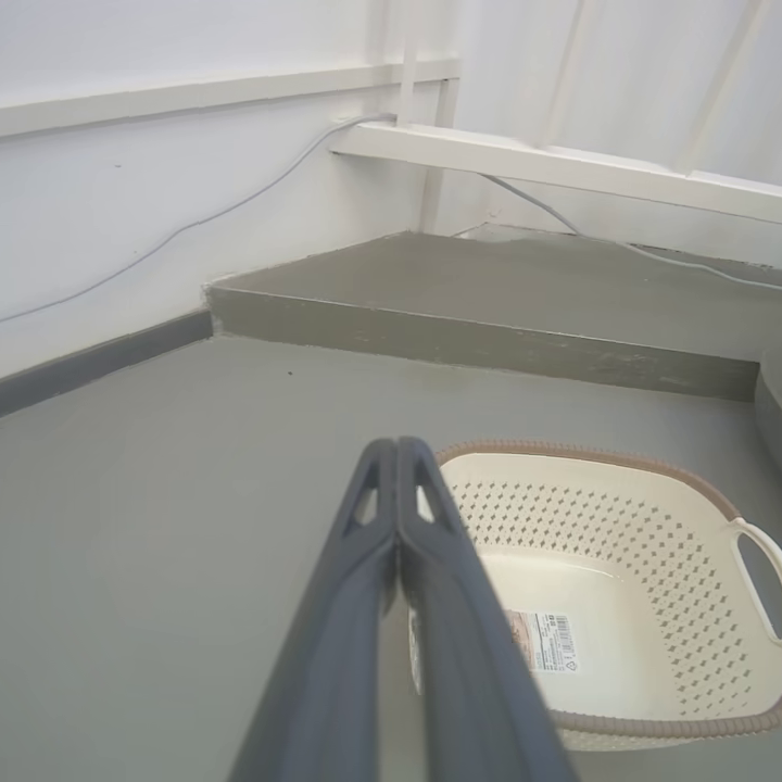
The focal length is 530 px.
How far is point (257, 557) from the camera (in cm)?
55.7
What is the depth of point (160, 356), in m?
0.755
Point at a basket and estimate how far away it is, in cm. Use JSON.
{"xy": [665, 669], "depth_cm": 51.3}
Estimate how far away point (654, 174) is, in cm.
75.0
